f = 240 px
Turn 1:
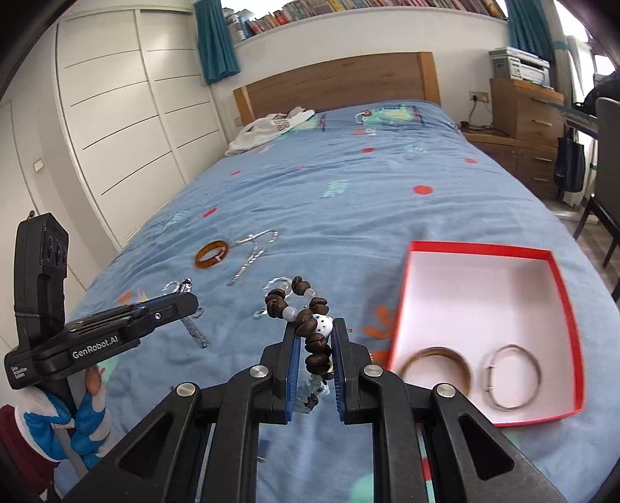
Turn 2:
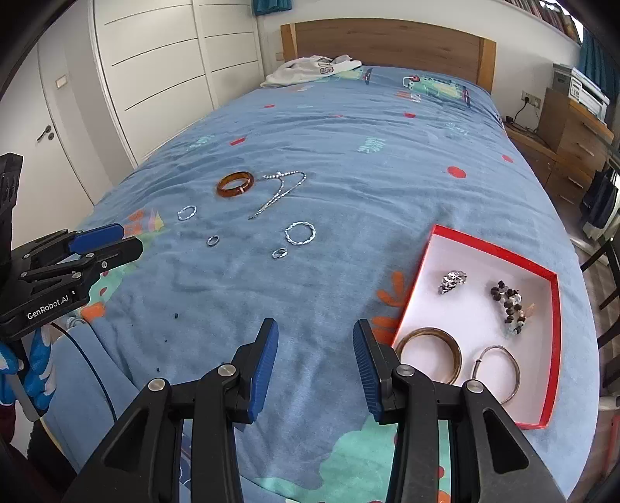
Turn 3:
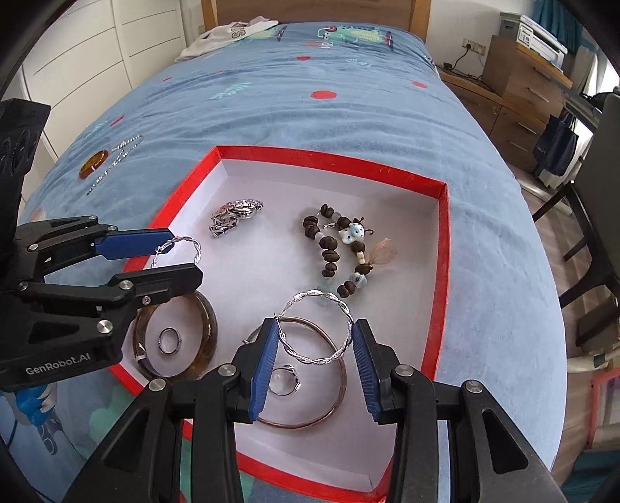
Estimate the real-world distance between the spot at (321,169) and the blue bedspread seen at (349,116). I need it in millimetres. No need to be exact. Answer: 161 millimetres.
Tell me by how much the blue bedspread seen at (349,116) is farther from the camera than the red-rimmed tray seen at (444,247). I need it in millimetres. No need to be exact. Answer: 147 millimetres.
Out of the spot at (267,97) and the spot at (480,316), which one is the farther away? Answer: The spot at (267,97).
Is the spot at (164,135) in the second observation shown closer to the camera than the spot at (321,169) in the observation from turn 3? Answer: Nope.
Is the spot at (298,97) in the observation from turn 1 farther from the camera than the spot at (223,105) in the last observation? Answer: Yep.
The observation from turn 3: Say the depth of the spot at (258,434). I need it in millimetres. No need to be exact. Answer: 113 millimetres.
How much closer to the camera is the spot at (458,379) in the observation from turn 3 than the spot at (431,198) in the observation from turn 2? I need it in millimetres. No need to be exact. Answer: 242 millimetres.
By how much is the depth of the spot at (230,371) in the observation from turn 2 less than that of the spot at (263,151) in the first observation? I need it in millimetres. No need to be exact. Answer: 1062 millimetres.
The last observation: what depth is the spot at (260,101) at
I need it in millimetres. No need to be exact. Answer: 320 millimetres.
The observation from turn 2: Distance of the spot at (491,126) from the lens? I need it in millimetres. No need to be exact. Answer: 686 millimetres.
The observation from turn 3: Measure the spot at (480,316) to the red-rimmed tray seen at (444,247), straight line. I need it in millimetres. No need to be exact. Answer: 65 millimetres.
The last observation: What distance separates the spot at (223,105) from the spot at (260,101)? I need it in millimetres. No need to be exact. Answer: 68 millimetres.
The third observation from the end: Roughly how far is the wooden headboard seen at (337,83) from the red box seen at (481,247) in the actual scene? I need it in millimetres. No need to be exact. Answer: 1687 millimetres.
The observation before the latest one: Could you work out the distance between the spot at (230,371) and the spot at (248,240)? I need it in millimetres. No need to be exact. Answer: 275 millimetres.
